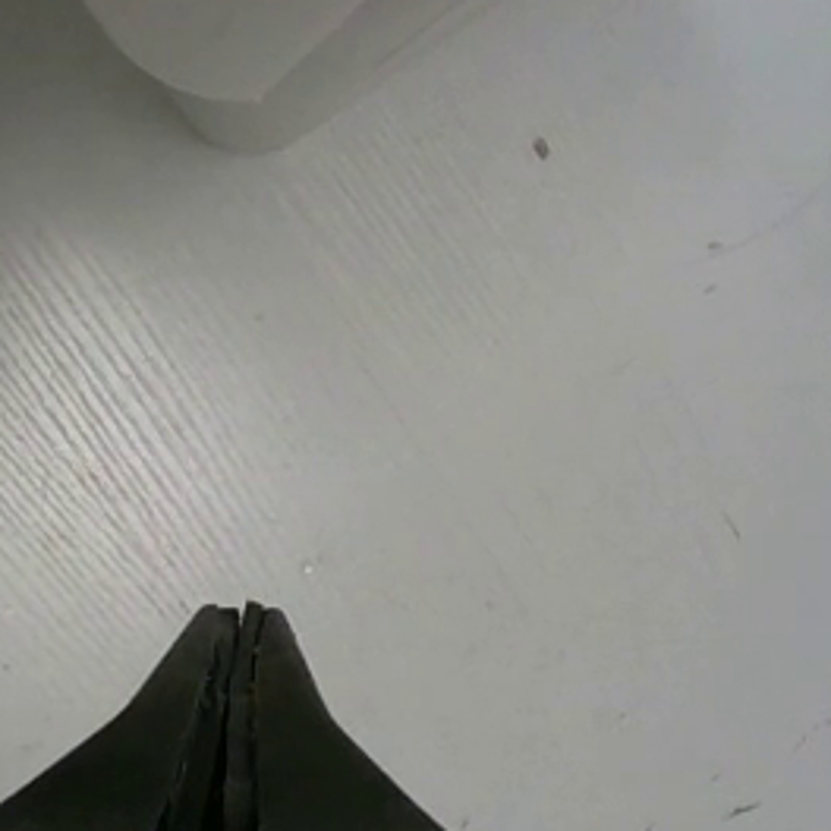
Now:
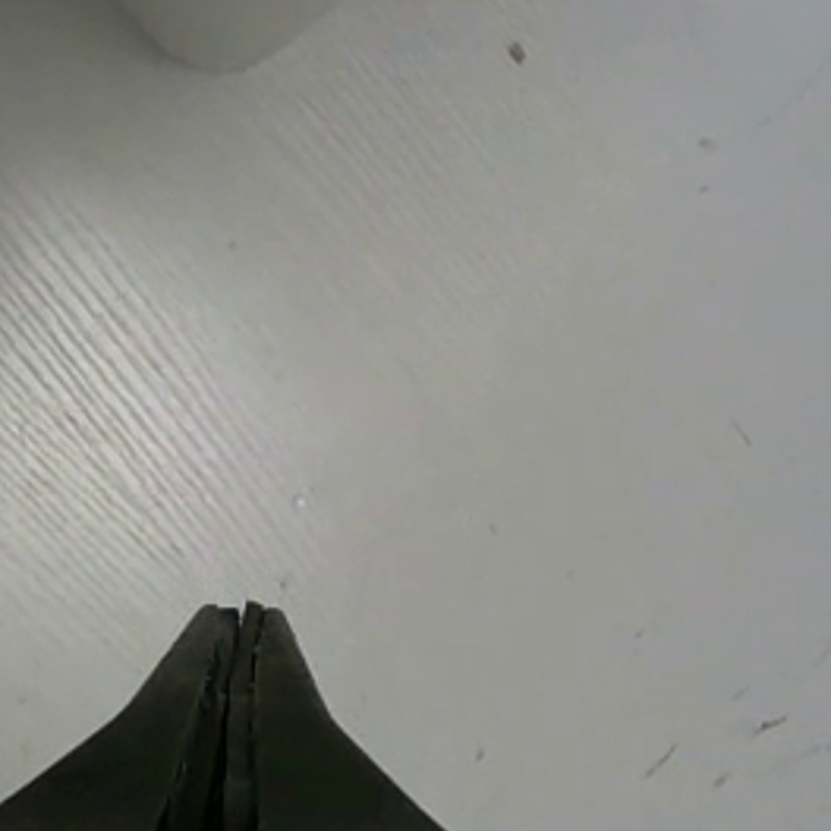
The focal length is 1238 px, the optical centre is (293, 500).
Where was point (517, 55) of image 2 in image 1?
[542, 151]
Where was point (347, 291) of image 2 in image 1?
[366, 367]
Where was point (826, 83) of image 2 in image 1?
[830, 194]
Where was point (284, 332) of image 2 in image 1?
[303, 403]
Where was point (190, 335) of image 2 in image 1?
[212, 401]
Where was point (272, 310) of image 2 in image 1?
[292, 381]
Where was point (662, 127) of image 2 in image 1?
[674, 227]
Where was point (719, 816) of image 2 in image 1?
out of view
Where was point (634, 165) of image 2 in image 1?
[645, 262]
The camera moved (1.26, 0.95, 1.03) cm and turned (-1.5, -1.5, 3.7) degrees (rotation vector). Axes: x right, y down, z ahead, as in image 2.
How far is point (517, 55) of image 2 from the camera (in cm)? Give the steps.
Match in image 1: (542, 151)
Lens distortion: small
With the camera's turn undone = (542, 151) rotated by (1.5, 1.5, -3.7) degrees = (554, 97)
Parallax in y = 97 - 55 = 42 px
Pixels from centre = 97 - 500 = -403 px
Depth = (focal length * move down - pixels from centre * move ahead) / parallax = (1238 * 0.95 - (-403) * 1.03) / 42 = (1176.1 - (-415.09)) / 42 = 1591.19 / 42 = 37.9 cm
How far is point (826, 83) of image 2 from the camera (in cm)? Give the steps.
Match in image 1: (830, 194)
Lens distortion: small
With the camera's turn undone = (830, 194) rotated by (1.5, 1.5, -3.7) degrees = (851, 120)
Parallax in y = 120 - 83 = 37 px
Pixels from centre = 120 - 500 = -380 px
Depth = (focal length * move down - pixels from centre * move ahead) / parallax = (1238 * 0.95 - (-380) * 1.03) / 37 = (1176.1 - (-391.4)) / 37 = 1567.5 / 37 = 42.4 cm
